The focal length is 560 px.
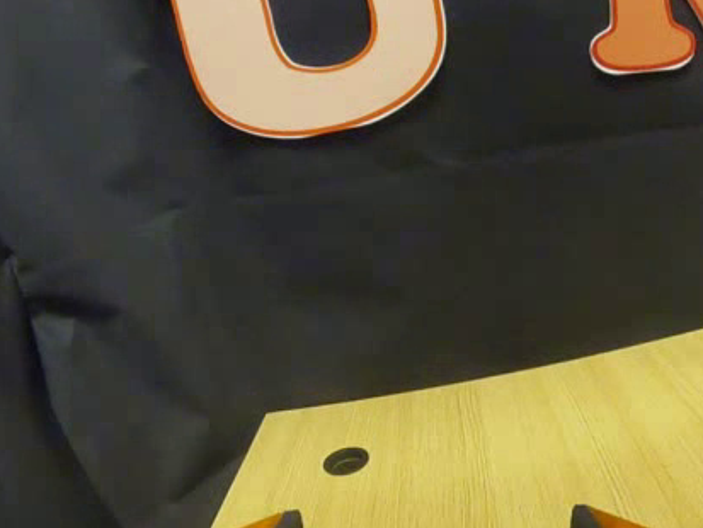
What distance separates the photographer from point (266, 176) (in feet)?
1.614

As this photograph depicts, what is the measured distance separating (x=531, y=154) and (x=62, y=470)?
23.39 inches

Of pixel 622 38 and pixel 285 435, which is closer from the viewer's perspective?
pixel 622 38

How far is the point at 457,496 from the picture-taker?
403mm

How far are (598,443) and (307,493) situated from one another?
0.864 ft

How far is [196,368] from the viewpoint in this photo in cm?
56.1

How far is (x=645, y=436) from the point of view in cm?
39.7

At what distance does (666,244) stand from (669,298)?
0.073m

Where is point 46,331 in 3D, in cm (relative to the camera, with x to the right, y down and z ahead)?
(-32.6, 7.6, 51.1)

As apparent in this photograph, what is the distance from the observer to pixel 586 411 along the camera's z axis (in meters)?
0.460

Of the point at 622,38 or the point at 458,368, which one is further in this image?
the point at 458,368

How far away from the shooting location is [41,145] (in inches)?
18.78

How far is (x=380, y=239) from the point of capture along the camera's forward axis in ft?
1.661

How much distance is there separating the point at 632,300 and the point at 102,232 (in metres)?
0.546

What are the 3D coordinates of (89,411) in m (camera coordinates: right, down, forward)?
(-0.289, 0.175, 0.523)

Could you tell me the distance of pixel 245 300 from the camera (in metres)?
0.544

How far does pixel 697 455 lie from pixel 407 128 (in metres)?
0.401

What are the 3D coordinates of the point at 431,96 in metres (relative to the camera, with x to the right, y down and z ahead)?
(0.065, -0.164, 0.444)

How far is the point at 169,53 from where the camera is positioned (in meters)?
0.468

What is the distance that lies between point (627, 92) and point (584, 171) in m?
0.093
